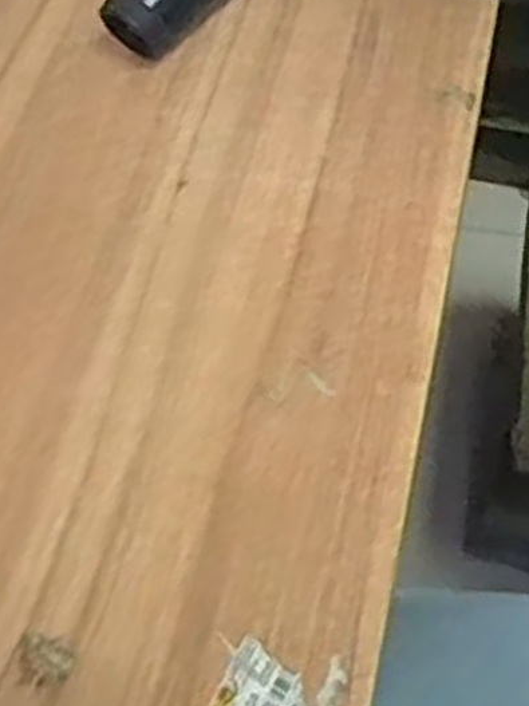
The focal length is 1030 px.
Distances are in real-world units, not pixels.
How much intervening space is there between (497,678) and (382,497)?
4.28 inches

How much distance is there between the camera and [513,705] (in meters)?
0.509

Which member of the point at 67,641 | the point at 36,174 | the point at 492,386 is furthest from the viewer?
the point at 492,386

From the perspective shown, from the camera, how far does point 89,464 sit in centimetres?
53.6

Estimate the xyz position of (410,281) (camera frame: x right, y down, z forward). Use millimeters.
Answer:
(80, -39, 561)

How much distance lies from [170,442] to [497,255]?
2.893 ft

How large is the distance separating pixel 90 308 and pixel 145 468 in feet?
0.334

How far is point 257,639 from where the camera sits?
48.6 cm

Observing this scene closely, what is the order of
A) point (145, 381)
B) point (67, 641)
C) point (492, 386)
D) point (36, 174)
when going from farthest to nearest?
point (492, 386) > point (36, 174) > point (145, 381) > point (67, 641)

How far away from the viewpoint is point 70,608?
1.663 ft

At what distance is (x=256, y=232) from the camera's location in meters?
0.591

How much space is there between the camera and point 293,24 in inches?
26.06

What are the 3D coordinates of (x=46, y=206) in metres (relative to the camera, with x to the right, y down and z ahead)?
(-0.127, -0.086, 0.616)

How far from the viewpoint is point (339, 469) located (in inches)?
20.35

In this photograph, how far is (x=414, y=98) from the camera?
2.035 ft

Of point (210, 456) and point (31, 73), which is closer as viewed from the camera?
point (210, 456)

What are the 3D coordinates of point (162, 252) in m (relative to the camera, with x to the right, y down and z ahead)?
(-0.057, -0.058, 0.593)

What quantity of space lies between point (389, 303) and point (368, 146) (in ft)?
0.357

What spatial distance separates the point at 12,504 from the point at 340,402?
0.554 ft

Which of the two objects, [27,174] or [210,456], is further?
[27,174]

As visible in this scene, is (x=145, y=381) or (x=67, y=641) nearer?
(x=67, y=641)

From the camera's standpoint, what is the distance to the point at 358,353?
0.547 m

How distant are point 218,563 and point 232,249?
17.8cm
